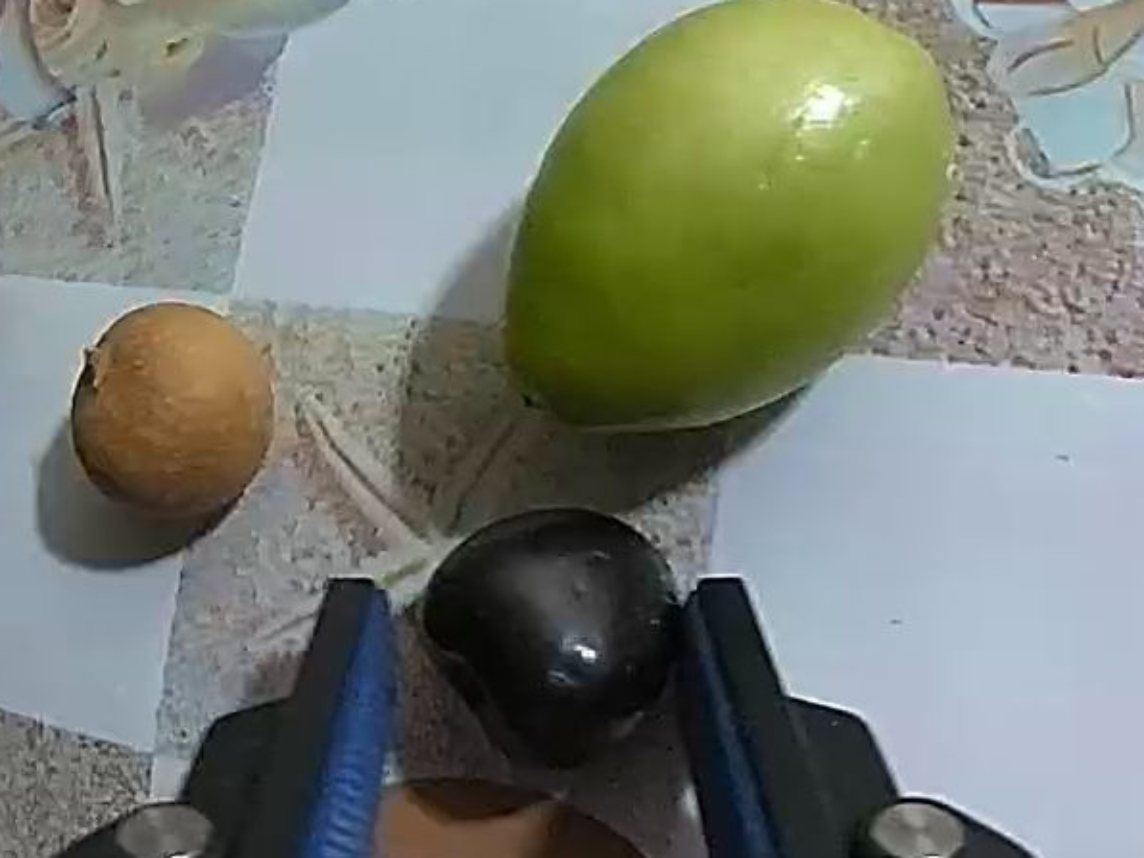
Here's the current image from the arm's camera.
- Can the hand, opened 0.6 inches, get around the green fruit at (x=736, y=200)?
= no
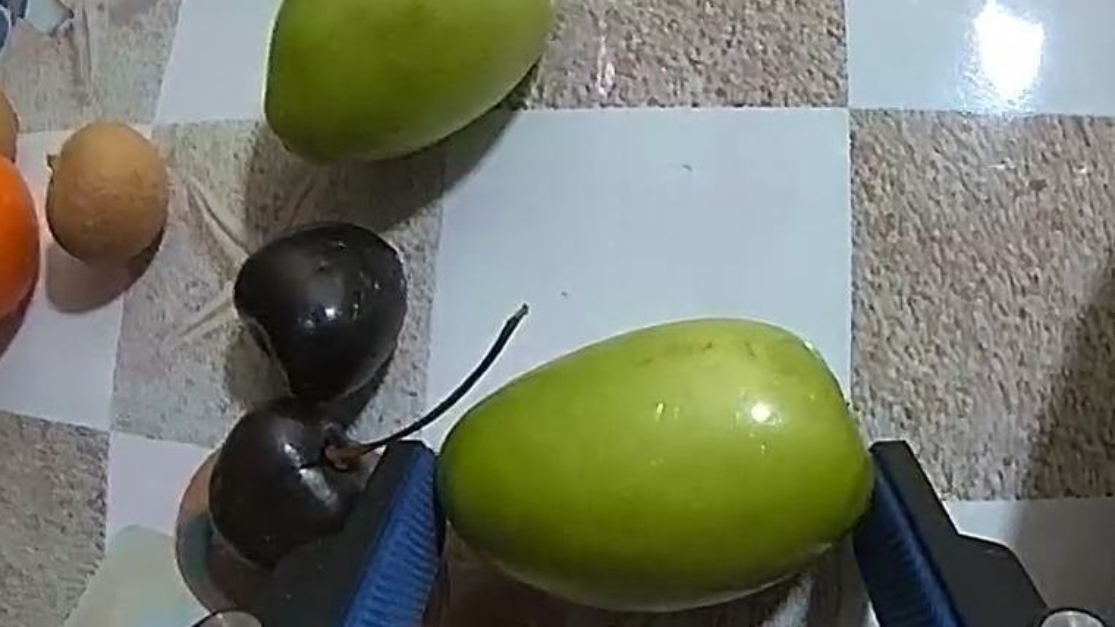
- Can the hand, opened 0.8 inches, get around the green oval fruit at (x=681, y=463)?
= no
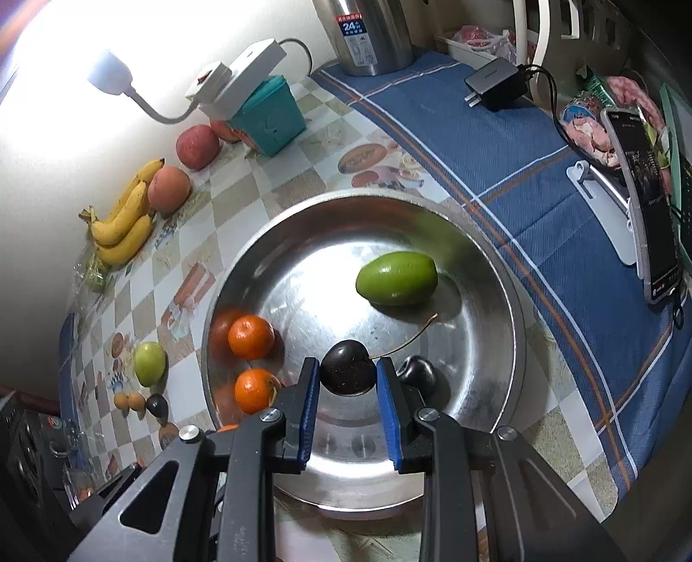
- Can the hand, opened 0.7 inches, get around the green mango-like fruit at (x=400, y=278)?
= no
